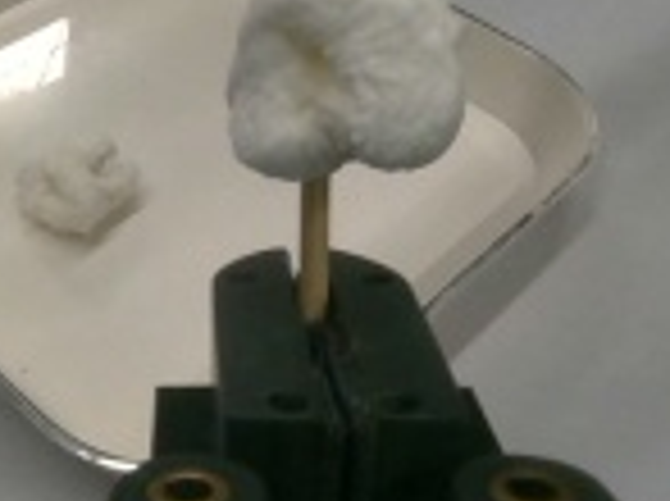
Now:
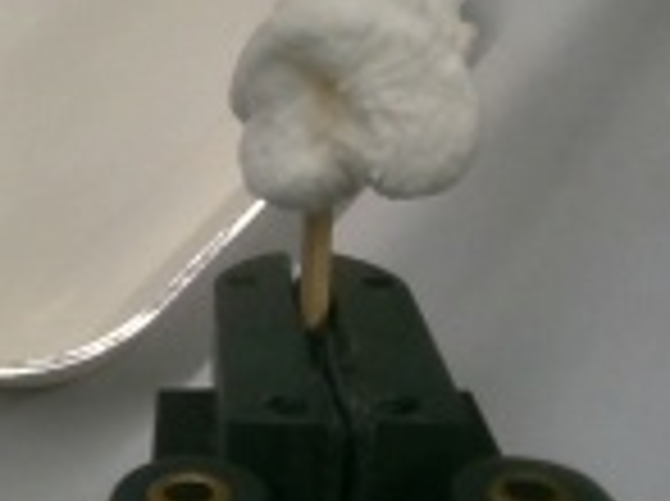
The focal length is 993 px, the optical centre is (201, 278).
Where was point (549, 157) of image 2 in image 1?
[636, 330]
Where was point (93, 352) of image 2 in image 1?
hidden
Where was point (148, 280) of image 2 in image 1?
hidden
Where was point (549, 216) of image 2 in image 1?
[635, 384]
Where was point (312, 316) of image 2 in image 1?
on the gripper
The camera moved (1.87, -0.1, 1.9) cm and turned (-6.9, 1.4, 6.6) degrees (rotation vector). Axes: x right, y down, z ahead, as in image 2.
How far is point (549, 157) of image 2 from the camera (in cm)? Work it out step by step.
Same point in image 1: (636, 330)
Lens distortion: small
With the camera's turn undone = (636, 330) rotated by (6.9, -1.4, -6.6) degrees = (605, 162)
Shift in x = 605 - 549 = 56 px
Pixels from centre = 605 - 201 = 404 px
Depth = (focal length * move right - pixels from centre * move ahead) / shift = (993 * 1.87 - 404 * 1.9) / 56 = (1856.91 - 767.6) / 56 = 1089.31 / 56 = 19.5 cm
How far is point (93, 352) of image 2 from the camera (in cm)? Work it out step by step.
Same point in image 1: hidden, so can't triangulate
Depth by eye ≈ 14.3 cm
